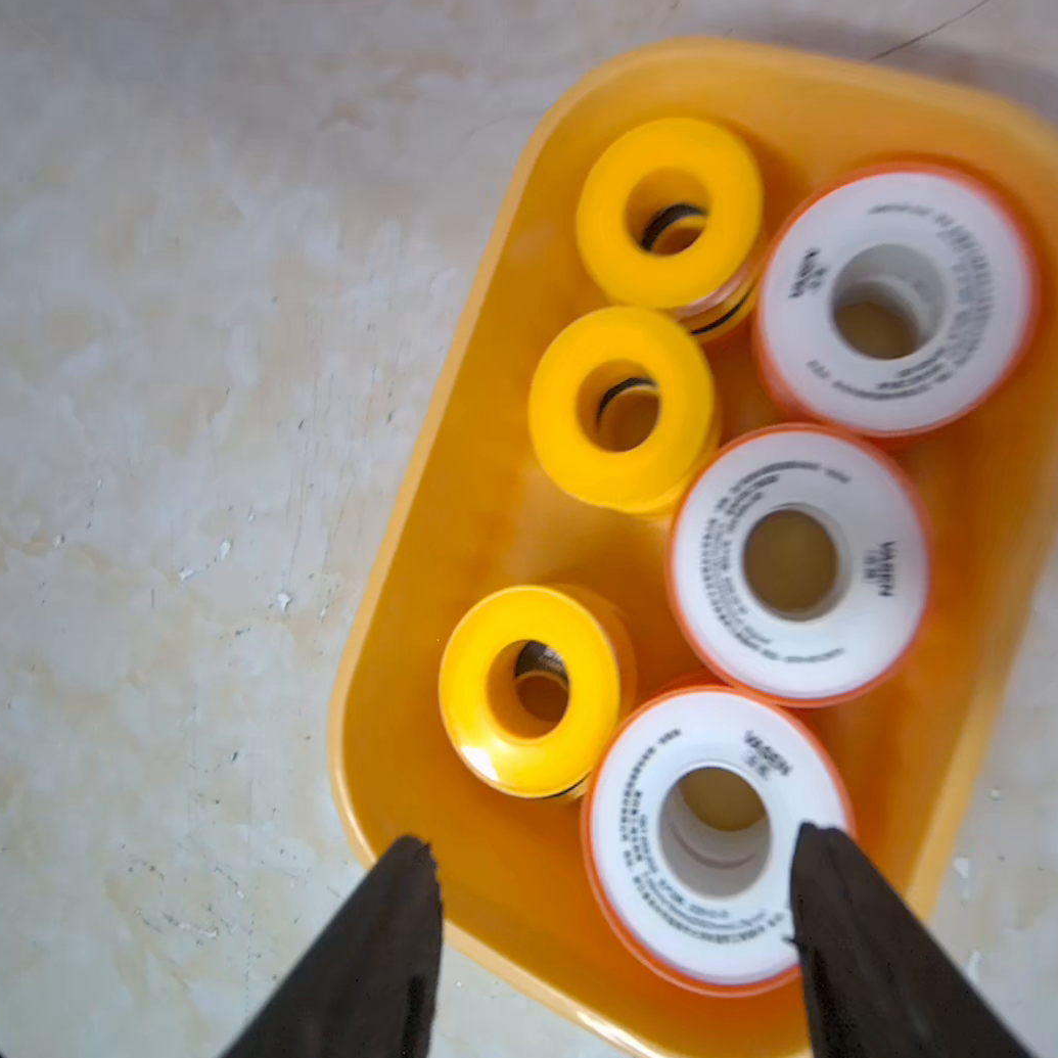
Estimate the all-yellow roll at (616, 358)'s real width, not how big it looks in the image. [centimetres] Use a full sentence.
The width of the all-yellow roll at (616, 358) is 6.1 cm.

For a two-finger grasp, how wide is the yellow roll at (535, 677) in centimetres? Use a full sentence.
The physical width of the yellow roll at (535, 677) comes out to 6.2 cm.

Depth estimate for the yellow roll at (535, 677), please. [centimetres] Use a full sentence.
From where the picture was taken, the yellow roll at (535, 677) is about 23.0 cm away.

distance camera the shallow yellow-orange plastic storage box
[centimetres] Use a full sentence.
The estimated depth of the shallow yellow-orange plastic storage box from the camera is 24.1 cm.

